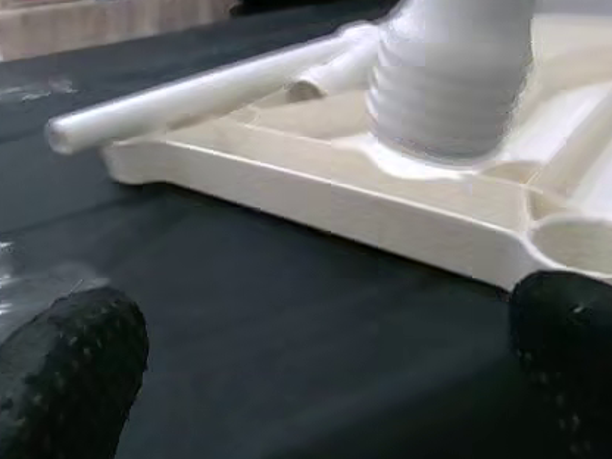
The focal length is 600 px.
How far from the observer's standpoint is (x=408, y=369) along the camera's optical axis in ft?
0.797

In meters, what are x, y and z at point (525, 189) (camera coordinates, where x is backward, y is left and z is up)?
(-0.297, -0.108, 0.020)

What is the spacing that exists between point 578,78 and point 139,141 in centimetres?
36.7

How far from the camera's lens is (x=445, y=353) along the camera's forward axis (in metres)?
0.250

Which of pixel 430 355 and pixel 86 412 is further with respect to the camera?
pixel 430 355

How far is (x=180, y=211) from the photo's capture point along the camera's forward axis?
37.7 cm

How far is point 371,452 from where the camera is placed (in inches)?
8.27

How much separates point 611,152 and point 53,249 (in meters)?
0.336

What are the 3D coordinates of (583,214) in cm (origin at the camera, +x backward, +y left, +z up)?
(-27.7, -12.7, 0.7)

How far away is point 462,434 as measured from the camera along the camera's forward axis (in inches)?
8.59

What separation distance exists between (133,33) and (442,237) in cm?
113.7

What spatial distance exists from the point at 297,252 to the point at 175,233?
0.255 ft

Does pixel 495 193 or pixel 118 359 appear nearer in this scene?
pixel 118 359

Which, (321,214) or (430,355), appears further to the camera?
(321,214)

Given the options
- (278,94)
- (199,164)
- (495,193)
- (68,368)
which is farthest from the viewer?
(278,94)

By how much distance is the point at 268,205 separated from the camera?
0.357 metres

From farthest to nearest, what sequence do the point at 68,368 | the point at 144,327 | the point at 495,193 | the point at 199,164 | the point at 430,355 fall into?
the point at 199,164
the point at 495,193
the point at 430,355
the point at 144,327
the point at 68,368

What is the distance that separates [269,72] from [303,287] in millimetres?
255

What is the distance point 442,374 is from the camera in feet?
0.787

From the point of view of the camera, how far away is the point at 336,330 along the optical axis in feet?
0.875

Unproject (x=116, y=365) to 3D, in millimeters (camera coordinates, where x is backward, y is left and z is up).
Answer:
(-86, 28, -20)

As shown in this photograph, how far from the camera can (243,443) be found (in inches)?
8.32
